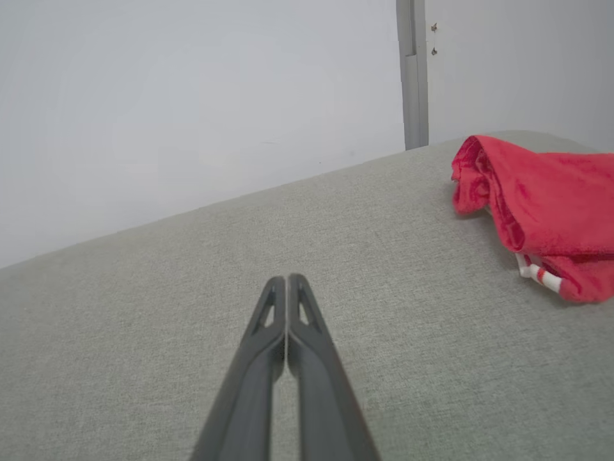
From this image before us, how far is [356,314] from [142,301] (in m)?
0.199

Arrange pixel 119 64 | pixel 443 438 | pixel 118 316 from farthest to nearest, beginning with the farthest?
1. pixel 119 64
2. pixel 118 316
3. pixel 443 438

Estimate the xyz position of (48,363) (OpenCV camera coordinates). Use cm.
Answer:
(-22.4, 11.7, 24.8)

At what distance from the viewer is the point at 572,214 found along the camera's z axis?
8.38 inches

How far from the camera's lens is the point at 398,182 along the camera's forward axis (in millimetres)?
357

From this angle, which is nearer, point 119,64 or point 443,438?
point 443,438

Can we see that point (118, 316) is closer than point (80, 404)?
No

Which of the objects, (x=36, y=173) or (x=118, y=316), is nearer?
(x=118, y=316)

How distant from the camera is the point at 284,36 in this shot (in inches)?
19.80

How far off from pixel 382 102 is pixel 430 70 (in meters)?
0.124

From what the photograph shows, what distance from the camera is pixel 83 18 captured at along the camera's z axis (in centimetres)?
42.6

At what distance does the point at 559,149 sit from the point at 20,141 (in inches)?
31.37

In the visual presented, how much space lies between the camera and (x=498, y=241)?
25.2cm

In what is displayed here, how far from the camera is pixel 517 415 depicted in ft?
0.522

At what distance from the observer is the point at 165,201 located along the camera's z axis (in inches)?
23.61

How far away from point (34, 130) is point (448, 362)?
2.231ft

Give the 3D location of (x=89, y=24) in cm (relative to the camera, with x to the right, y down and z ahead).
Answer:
(-32.8, -31.2, 43.3)

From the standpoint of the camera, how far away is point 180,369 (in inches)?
8.56

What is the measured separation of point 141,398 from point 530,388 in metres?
0.236

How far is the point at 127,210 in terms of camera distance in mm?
592

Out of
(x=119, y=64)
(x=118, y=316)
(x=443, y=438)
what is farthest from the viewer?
(x=119, y=64)

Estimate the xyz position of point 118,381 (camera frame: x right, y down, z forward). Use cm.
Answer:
(-14.1, 11.3, 22.1)

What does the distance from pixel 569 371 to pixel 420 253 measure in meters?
0.114
